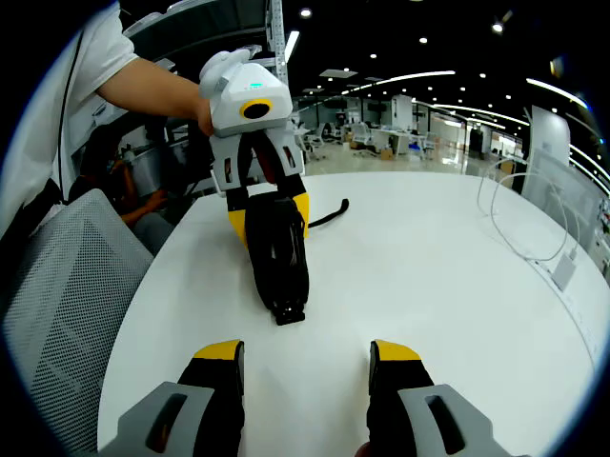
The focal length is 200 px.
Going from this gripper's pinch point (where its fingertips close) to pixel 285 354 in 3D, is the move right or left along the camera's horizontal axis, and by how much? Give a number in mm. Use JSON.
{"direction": "left", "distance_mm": 21}

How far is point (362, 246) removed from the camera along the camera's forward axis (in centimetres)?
24.2

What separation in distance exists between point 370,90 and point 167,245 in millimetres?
6158

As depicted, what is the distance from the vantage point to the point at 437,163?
3.56 metres

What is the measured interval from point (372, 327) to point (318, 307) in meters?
0.05

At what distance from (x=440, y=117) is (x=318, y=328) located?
6124 mm

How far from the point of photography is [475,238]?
23.7cm

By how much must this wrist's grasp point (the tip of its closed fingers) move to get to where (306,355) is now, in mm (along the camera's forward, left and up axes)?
(8, 5, -23)

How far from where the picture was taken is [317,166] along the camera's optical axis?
11.183ft

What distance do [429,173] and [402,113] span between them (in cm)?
541.8

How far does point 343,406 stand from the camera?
9.9cm

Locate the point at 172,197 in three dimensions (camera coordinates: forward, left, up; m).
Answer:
(0.934, 0.761, 0.253)

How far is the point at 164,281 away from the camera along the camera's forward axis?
206 millimetres

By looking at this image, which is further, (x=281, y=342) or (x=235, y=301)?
(x=235, y=301)

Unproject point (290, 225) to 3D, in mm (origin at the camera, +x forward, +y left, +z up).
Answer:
(154, 14, 13)

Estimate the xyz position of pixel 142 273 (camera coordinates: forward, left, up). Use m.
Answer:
(0.229, 0.253, -0.048)

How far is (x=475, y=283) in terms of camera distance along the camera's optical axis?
0.553 ft

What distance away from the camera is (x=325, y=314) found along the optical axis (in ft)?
0.54

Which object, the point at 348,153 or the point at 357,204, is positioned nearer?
the point at 357,204

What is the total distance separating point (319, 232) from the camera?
0.27m

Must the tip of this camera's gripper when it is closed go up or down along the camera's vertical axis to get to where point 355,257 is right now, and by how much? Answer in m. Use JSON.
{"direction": "up", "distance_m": 0.044}

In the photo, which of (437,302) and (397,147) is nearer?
(437,302)

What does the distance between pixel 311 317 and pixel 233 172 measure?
157 millimetres

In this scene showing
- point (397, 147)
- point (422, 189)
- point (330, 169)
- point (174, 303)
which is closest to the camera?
point (174, 303)

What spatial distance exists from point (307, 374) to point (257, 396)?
0.04 meters

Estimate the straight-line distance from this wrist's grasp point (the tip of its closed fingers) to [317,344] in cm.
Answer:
2.3

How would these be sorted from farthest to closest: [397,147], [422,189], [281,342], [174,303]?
[397,147]
[422,189]
[174,303]
[281,342]
